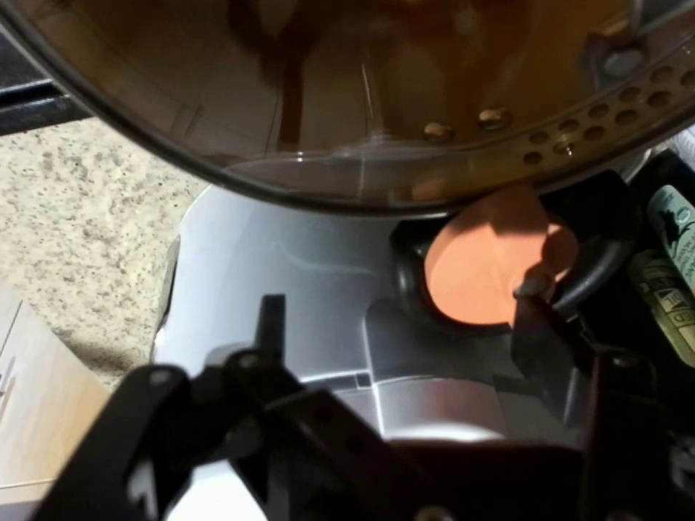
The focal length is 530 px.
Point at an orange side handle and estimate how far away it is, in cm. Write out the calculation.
Position in the image: (474, 278)
Edge pixels: (443, 314), (547, 213)
Apparent size = √((547 − 443)² + (314 − 213)²) = 145 px
Physical size ≈ 5.0 cm
Depth = focal length × physical size / apparent size = 530 × 5.0 / 145 = 18.3 cm
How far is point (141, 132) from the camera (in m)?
0.13
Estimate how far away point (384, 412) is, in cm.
20.1
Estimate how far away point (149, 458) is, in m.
0.09
